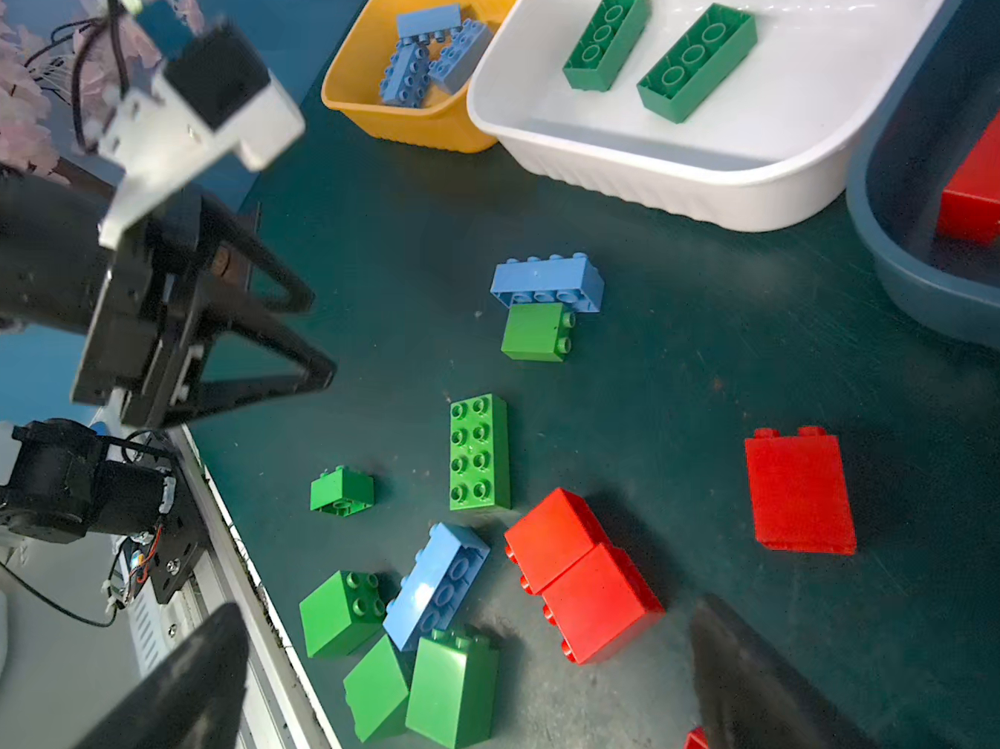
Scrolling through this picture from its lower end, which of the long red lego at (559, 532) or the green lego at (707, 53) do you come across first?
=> The long red lego
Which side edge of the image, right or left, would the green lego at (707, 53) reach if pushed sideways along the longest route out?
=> Left
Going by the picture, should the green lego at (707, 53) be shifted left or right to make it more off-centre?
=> Right
